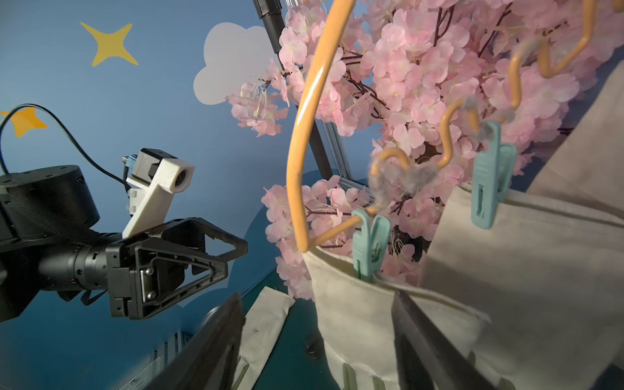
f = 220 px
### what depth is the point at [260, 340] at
It's roughly 57.2 centimeters from the lens.

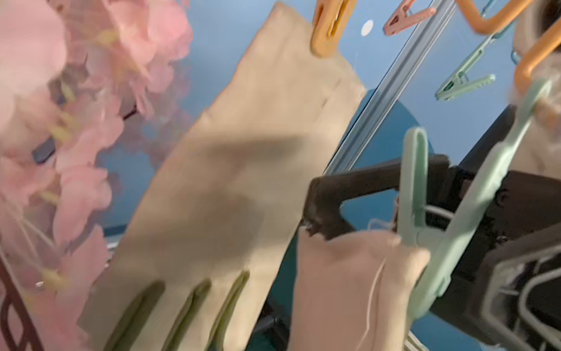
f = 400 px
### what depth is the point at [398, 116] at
It's roughly 79.5 centimeters from the lens.

